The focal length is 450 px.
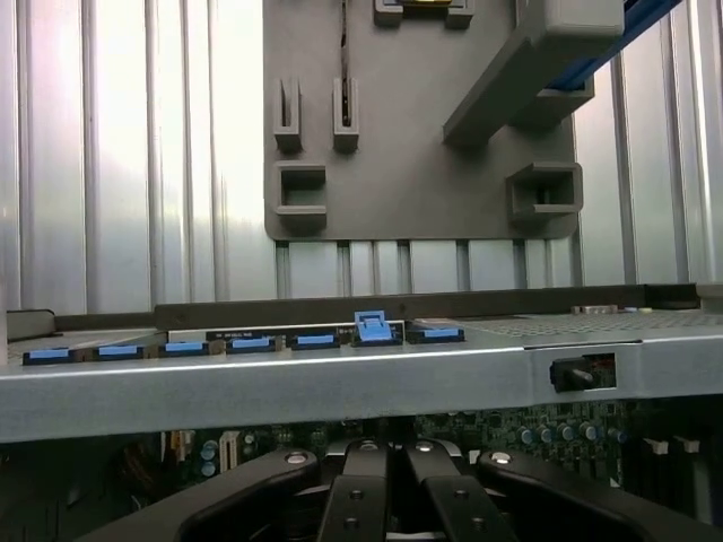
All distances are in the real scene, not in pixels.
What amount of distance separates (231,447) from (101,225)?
0.532 ft

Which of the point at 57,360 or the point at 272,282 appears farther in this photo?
the point at 272,282

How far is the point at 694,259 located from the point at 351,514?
338mm

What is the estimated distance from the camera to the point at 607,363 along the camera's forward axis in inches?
5.03

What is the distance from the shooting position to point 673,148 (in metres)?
0.32

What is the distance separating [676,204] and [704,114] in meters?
0.07

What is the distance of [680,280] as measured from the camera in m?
0.31

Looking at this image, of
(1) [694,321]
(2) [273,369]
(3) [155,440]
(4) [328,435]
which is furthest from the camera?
(4) [328,435]

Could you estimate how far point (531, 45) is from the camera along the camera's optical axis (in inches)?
6.80

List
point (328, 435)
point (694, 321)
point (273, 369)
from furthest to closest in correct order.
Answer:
1. point (328, 435)
2. point (694, 321)
3. point (273, 369)

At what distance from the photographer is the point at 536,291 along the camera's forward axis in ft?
0.93

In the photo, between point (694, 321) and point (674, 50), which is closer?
point (694, 321)

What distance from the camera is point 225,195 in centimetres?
28.9

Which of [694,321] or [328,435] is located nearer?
[694,321]

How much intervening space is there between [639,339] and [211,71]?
0.29 metres

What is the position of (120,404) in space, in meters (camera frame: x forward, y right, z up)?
(0.115, -0.063, -0.034)

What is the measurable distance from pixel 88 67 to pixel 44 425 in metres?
0.27

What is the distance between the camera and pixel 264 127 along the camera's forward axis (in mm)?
291

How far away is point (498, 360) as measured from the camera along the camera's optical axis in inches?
4.88

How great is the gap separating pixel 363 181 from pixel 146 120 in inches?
5.80

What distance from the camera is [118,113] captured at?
0.943 ft

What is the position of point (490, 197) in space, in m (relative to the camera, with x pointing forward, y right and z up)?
(0.299, 0.088, 0.054)

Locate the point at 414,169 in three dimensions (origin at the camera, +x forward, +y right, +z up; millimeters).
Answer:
(295, 36, 71)
